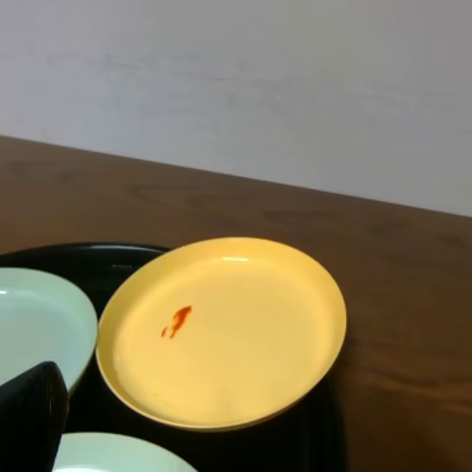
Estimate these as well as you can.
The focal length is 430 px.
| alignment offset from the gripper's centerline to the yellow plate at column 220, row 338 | 3.3 centimeters left, 13.5 centimeters down |
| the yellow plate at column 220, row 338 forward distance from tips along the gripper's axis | 18.8 centimeters |
